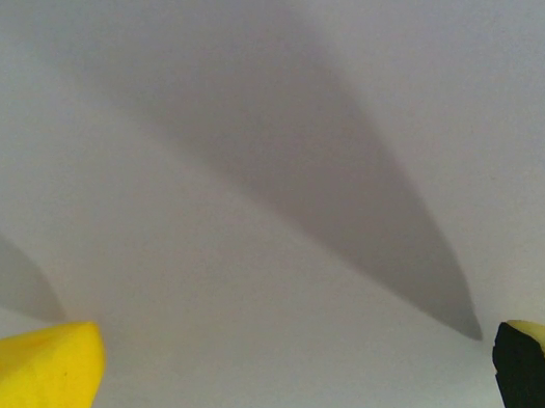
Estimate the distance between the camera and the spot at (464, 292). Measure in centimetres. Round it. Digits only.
9

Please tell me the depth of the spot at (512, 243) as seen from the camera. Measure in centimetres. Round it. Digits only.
9

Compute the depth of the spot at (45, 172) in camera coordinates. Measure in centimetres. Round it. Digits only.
9

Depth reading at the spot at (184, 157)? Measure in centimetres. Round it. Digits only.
9

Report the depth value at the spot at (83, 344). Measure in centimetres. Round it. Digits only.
9

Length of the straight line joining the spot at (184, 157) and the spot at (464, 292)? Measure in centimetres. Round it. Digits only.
7

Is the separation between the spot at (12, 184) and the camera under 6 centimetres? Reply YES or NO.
NO.

